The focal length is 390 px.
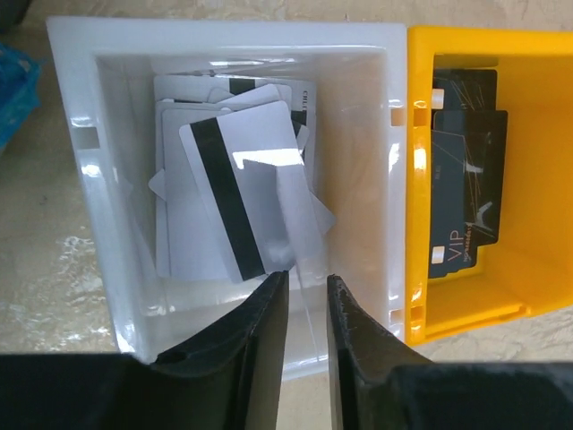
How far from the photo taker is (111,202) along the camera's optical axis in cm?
13.5

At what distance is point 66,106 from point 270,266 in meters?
0.121

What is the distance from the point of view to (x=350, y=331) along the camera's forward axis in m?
0.087

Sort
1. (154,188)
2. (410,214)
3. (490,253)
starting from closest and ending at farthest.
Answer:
(410,214) → (154,188) → (490,253)

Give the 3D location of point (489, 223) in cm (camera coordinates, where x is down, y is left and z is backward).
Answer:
(0.5, -13.2, -23.7)

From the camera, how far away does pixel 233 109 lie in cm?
19.1

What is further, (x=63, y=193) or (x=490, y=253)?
(x=490, y=253)

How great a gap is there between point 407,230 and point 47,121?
0.176 metres

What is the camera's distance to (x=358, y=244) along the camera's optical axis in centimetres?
19.1

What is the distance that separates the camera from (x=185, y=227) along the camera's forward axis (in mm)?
198

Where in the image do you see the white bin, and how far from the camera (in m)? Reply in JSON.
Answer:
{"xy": [76, 134], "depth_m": 0.128}

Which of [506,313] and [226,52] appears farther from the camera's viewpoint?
[506,313]

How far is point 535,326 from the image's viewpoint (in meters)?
0.308

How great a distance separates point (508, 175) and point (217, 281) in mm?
192

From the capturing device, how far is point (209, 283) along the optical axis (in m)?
0.223

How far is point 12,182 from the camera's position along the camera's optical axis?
0.644ft

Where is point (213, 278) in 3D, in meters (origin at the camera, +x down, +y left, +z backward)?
(0.033, 0.038, -0.206)

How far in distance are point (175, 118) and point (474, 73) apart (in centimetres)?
17.1
